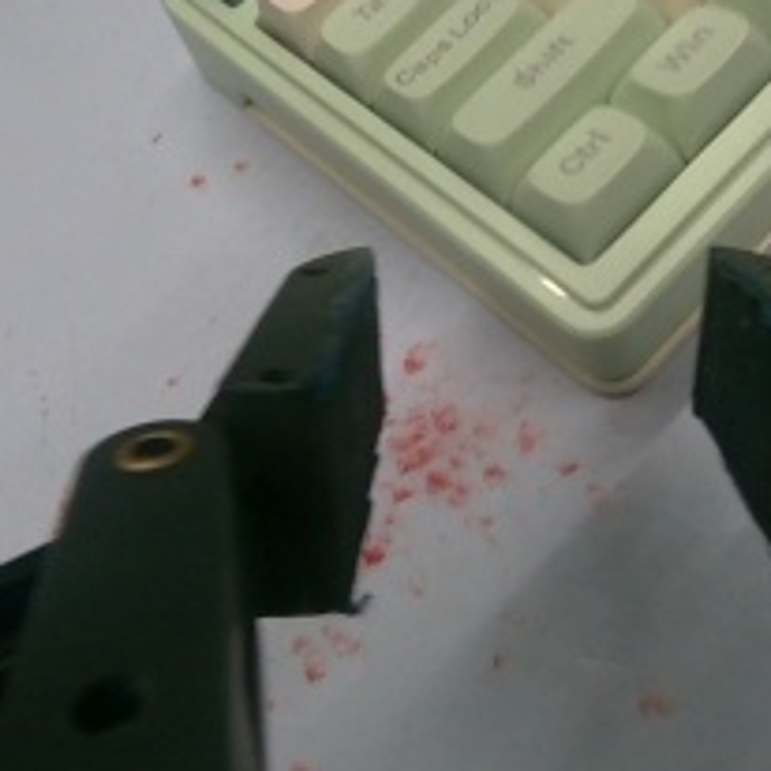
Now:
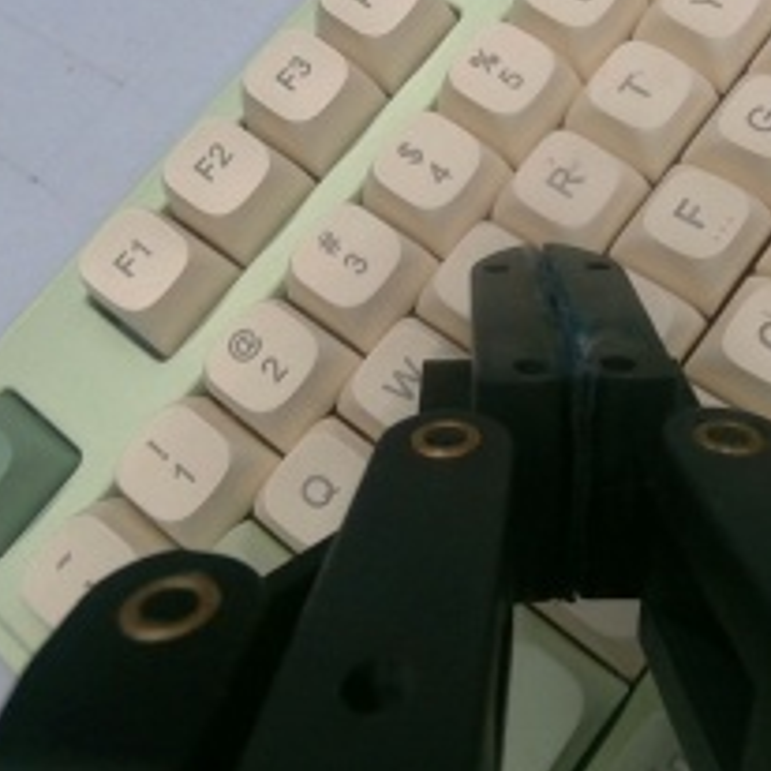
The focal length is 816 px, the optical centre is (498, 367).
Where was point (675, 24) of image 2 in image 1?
out of view
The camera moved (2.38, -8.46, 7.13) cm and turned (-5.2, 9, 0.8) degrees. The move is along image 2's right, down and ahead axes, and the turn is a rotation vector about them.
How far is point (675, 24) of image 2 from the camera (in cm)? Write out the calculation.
Match in image 1: out of view, so can't triangulate
Depth by eye ≈ 16.3 cm
